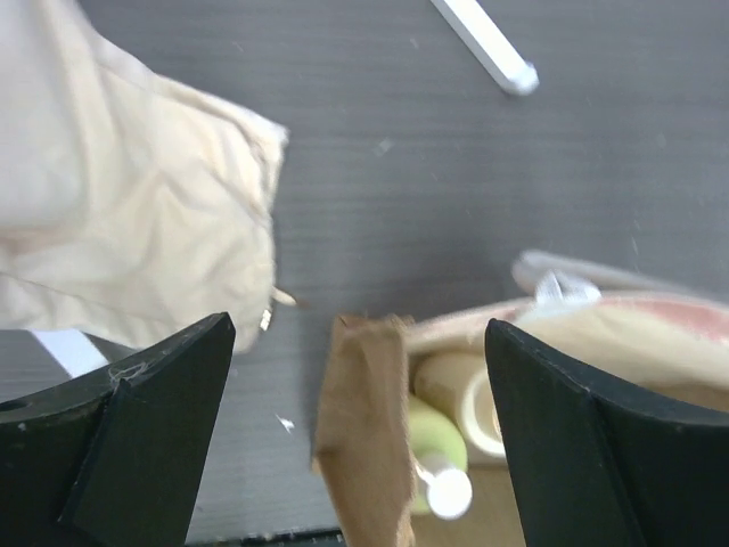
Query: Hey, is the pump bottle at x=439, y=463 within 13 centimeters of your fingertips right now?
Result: No.
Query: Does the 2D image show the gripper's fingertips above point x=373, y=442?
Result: Yes.
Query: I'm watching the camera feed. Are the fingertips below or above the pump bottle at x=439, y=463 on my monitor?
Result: In the frame, the fingertips are above the pump bottle at x=439, y=463.
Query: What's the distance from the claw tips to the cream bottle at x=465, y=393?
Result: Estimated at 21.2 centimeters.
